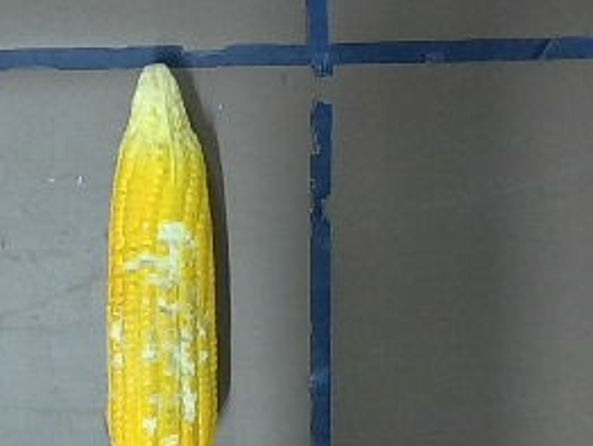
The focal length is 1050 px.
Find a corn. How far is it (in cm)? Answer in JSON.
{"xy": [161, 236], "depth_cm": 45.5}
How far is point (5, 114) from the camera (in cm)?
48.9
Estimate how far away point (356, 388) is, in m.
0.512
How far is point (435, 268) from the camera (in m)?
0.500
